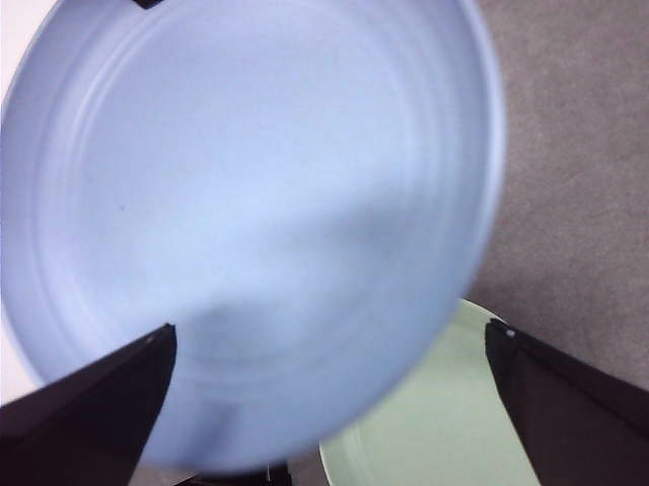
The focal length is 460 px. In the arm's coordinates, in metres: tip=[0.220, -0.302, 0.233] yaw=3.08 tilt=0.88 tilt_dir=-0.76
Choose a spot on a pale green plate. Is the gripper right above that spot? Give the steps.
Pale green plate: pixel (442, 430)
Going straight down, the gripper lands at: (362, 335)
Error right in the image: about -0.092 m, after correcting for the viewing angle (in raw pixels, the point is right of the landing spot)
Error up in the image: about -0.077 m
Image right, in the arm's axes = (cos(yaw), sin(yaw)) = (cos(3.08), sin(3.08)) = (-0.998, 0.062)
Image up, in the arm's axes = (-sin(yaw), cos(yaw)) = (-0.062, -0.998)
Move = error right * image right + error up * image up = -0.092 * (-0.998, 0.062) + (-0.077) * (-0.062, -0.998) = (0.097, 0.071) m
Target = tip + move = (0.220, -0.302) + (0.097, 0.071) = (0.317, -0.231) m
Distance to move = sqrt(0.097^2 + 0.071^2) = 0.120 m
Lined up (within 0.02 m)? 0.120 >= 0.02, so no
